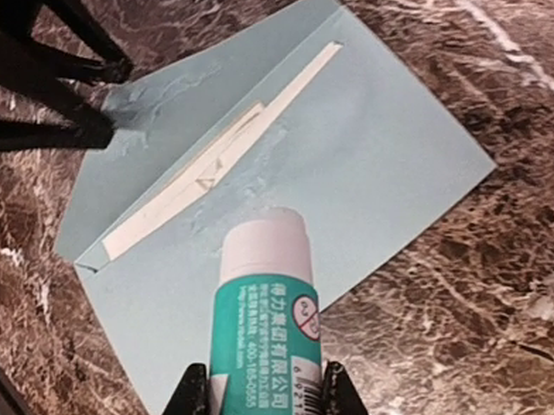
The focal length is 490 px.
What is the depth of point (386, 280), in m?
0.202
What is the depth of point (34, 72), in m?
0.177
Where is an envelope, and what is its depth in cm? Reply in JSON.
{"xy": [298, 115], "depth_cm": 23.6}
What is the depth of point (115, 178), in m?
0.267
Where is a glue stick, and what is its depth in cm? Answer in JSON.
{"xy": [264, 369], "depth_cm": 8.0}
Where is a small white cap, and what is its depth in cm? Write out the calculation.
Pixel: (270, 243)
Edge pixels: (224, 246), (308, 246)
Size in the image = 308 − 224 = 84 px
True size ≈ 1.9 cm
Distance from the camera = focal length × true size / size in the image = 490 × 1.9 / 84 = 11.1 cm
